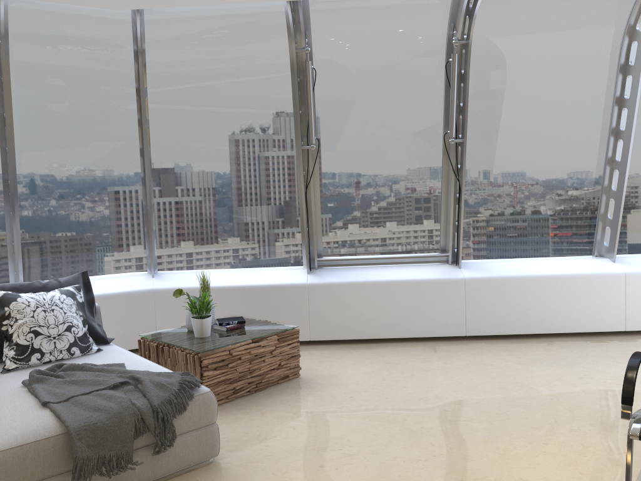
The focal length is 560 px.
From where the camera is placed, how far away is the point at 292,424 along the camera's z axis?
3.61 m

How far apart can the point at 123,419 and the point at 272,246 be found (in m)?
3.36

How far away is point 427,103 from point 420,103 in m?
0.07

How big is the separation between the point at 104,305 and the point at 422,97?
366 cm

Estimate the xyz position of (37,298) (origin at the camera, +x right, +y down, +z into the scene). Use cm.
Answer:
(-190, 39, 373)

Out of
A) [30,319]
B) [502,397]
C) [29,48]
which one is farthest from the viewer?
[29,48]

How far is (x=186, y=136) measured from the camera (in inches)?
218

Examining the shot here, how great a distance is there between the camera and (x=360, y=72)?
17.3 feet

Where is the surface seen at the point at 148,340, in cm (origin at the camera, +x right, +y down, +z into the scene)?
(-137, 79, 440)

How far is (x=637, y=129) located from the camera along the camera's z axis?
17.7 ft

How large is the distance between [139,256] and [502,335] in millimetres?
3882

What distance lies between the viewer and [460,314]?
545cm

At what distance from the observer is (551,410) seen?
12.0 feet

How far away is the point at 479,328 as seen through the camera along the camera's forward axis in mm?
5456

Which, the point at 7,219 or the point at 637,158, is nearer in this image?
the point at 7,219

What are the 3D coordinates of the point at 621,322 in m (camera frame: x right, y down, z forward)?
(2.93, 0.80, 5.40)

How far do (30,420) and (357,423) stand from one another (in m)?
1.89

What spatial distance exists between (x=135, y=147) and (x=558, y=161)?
4.22m

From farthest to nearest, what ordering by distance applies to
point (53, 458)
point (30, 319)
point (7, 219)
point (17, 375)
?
point (7, 219) → point (30, 319) → point (17, 375) → point (53, 458)

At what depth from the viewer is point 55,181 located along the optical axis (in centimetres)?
528

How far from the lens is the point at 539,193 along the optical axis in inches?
223

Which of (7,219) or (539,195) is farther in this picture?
(539,195)

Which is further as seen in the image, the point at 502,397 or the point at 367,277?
the point at 367,277
